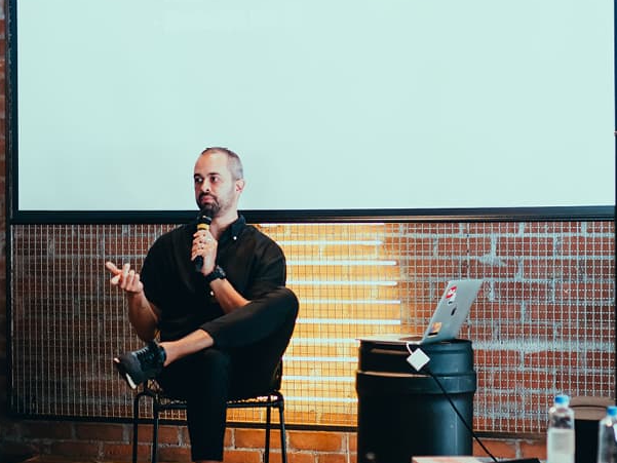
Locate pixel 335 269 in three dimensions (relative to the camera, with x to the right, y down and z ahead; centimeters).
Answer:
(11, 16, 546)

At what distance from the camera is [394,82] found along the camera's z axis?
17.6 feet

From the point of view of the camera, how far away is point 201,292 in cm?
493

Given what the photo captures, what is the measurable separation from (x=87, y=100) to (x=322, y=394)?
1.62m

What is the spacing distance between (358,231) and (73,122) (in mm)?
1332

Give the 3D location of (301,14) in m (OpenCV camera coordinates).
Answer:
(-0.03, -0.90, 5.47)

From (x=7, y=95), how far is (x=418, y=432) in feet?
8.05

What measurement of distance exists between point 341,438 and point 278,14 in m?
1.79

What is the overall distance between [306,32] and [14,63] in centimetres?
132

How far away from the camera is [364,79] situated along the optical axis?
541 cm

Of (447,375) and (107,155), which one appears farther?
(107,155)

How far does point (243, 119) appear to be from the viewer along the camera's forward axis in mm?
5497

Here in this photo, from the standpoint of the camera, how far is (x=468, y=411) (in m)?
4.65

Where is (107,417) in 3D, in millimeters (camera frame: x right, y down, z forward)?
(-884, 817, 5741)

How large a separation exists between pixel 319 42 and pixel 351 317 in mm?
1144

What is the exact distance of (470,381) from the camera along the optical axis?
466cm

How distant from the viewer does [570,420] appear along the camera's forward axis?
3154 millimetres

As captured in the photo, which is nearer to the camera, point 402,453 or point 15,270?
point 402,453

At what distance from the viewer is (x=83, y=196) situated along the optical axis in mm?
5665

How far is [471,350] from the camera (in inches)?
186

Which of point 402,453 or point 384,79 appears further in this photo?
point 384,79
